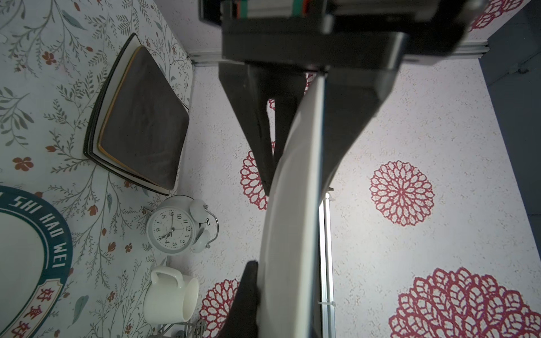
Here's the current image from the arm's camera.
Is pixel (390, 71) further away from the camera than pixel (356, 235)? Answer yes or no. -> No.
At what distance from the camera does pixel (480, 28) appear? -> 565 millimetres.
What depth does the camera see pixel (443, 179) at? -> 530 millimetres.
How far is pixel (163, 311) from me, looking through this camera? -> 401 millimetres.
